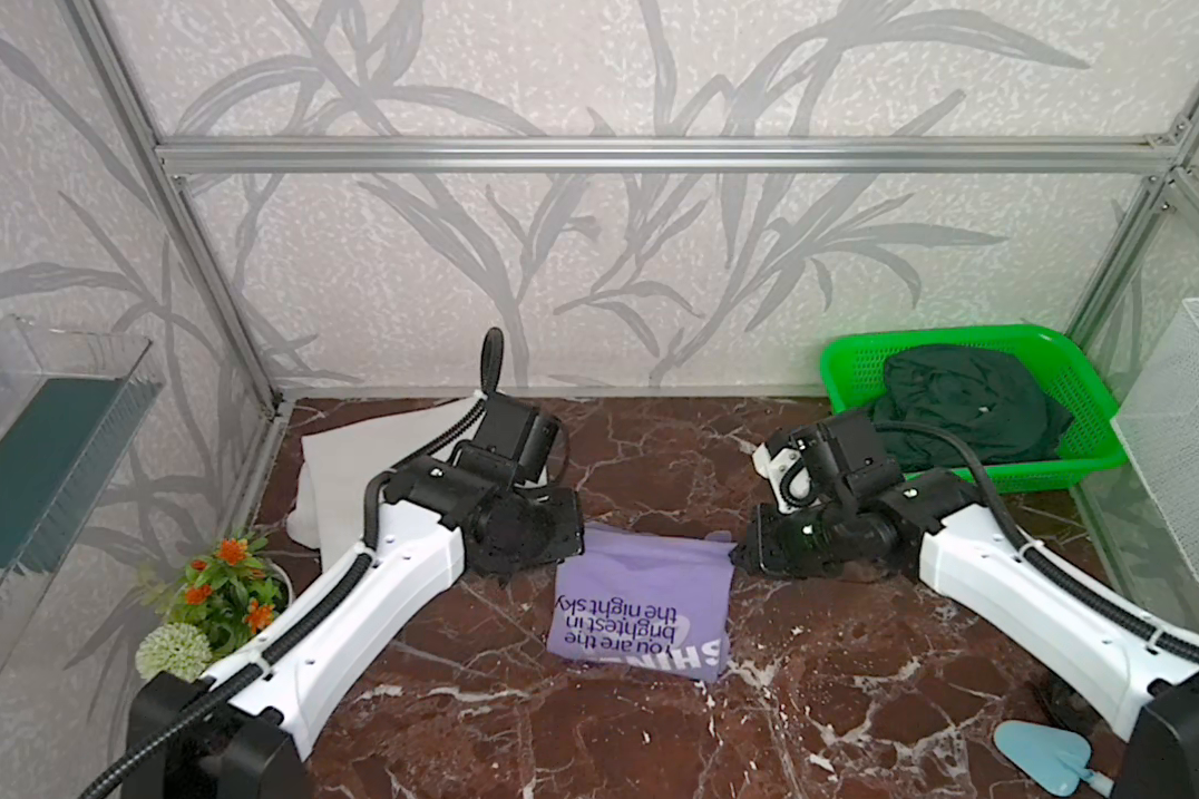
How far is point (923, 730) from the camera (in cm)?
91.9
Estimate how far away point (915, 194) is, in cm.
104.6
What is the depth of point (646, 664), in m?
0.916
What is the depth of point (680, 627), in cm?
89.4
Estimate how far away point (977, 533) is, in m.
0.581
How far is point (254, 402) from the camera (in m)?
1.250
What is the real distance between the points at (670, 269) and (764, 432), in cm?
27.4
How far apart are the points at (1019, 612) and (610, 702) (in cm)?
50.9
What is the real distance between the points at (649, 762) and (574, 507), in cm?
32.1
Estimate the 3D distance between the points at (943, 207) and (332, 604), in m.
0.918
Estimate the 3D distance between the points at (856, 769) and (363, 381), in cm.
88.9
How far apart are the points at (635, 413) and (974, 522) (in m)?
0.690
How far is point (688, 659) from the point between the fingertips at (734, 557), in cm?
13.3
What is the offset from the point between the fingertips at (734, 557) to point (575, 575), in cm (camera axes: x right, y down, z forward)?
-16.8, 2.0, 0.9
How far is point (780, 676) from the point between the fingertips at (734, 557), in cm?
18.2
